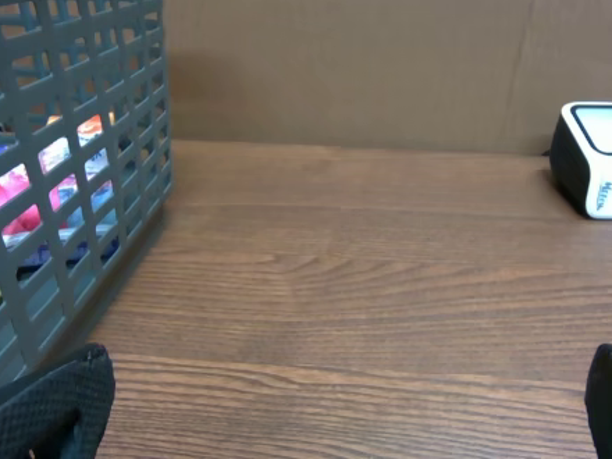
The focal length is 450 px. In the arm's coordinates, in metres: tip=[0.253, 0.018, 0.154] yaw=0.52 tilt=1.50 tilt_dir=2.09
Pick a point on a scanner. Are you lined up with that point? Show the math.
Scanner: at (609, 163)
Going straight down, the gripper lands: below the image
Offset right in the image ≈ 0.268 m
Offset up in the image ≈ 0.344 m
Image right, in the arm's axes = (cos(yaw), sin(yaw)) = (cos(0.52), sin(0.52)) = (0.868, 0.497)
Image up, in the arm's axes = (-sin(yaw), cos(yaw)) = (-0.497, 0.868)
Move = offset right * image right + offset up * image up = 0.268 * (0.868, 0.497) + 0.344 * (-0.497, 0.868) = (0.062, 0.432) m
Target = tip + move = (0.253, 0.018) + (0.062, 0.432) = (0.315, 0.450) m
Distance to move = sqrt(0.062^2 + 0.432^2) = 0.436 m
Lined up (within 0.02 m)? 0.436 >= 0.02, so no
